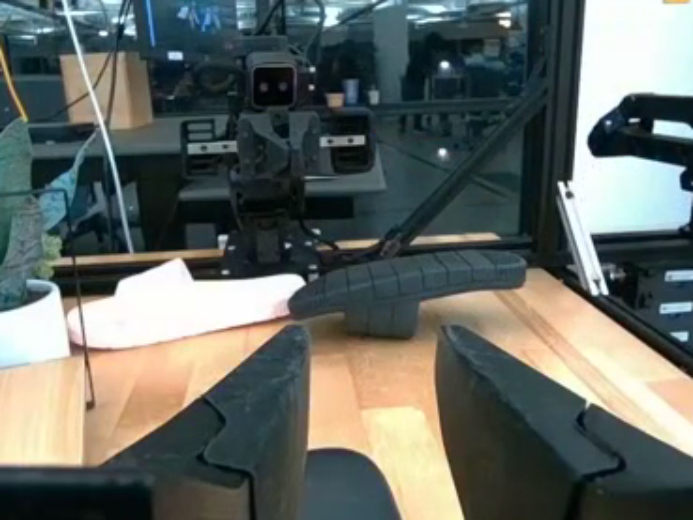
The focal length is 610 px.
Q1. How far does the camera sit from the spot at pixel (278, 320)? (in millimetres) Format: JSON
A1. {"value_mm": 649}

Q2. Judge whether the spot at pixel (288, 483) lies more than 180 mm away from the camera. Format: JSON
A2. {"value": false}

Q3. Is the camera closer to the spot at pixel (269, 303) than to the spot at pixel (417, 374)? Format: JSON
A3. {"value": false}

Q4. the depth at the spot at pixel (267, 370)? (in millimetres) Format: JSON
A4. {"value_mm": 82}

Q5. Farther one, the spot at pixel (115, 143) or the spot at pixel (472, 346)? Format: JSON
A5. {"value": "spot at pixel (115, 143)"}

